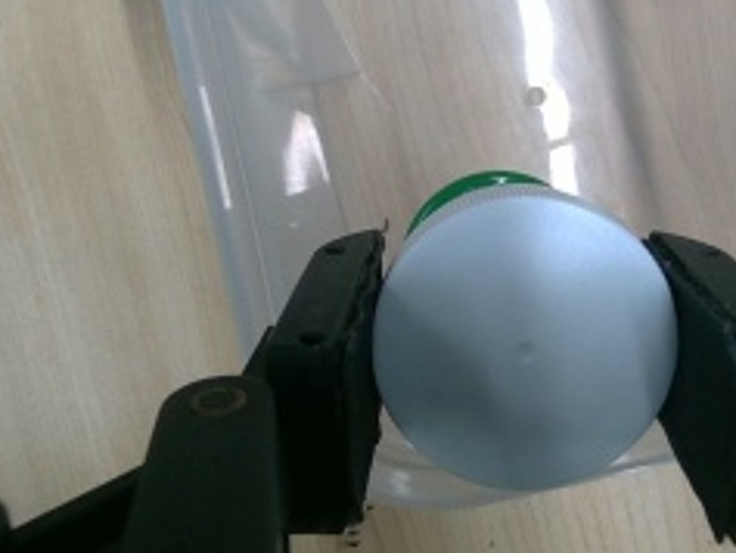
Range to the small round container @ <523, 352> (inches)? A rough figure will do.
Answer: 3
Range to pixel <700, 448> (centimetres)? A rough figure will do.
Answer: 8
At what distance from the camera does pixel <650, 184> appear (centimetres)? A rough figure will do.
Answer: 20
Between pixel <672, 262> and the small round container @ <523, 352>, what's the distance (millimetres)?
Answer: 26
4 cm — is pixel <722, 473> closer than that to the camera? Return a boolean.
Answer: False
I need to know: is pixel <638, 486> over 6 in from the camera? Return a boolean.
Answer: True
